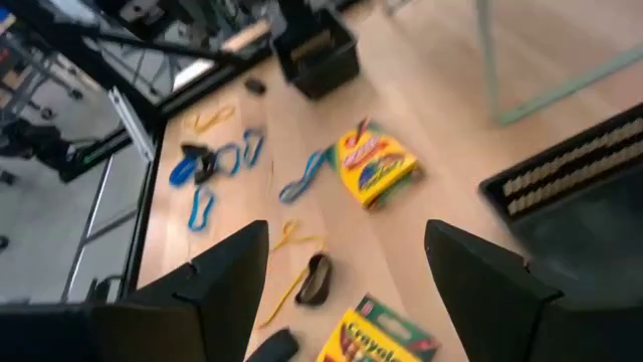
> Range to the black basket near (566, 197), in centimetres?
25.8 centimetres.
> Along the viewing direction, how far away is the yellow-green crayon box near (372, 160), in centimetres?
35.9 centimetres from the camera.
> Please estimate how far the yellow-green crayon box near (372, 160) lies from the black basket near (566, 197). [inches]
Somewhere around 6.9 inches.
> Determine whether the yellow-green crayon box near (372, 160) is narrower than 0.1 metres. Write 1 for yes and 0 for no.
1
